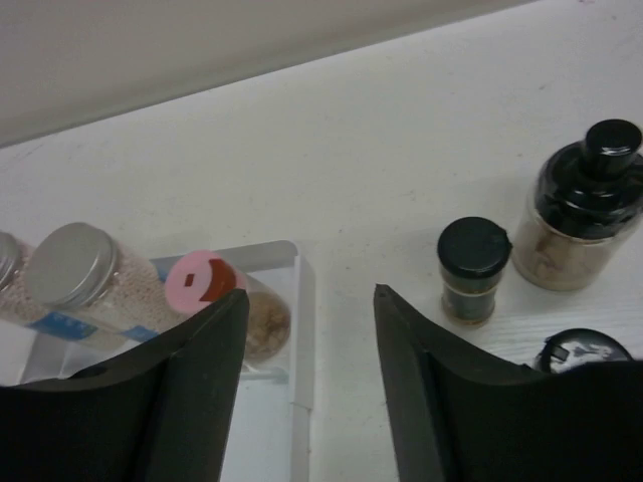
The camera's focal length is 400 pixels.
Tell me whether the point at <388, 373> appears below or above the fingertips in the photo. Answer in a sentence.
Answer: The point at <388, 373> appears below the fingertips in the photo.
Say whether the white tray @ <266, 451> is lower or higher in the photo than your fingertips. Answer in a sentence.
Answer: In the photo, the white tray @ <266, 451> appears lower than the fingertips.
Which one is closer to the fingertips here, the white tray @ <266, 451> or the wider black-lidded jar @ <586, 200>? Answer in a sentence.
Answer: That's the wider black-lidded jar.
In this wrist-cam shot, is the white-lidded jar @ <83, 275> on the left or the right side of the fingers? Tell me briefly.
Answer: Hmm, left.
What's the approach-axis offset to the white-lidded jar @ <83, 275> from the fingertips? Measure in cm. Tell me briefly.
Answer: 5.9 cm or so.
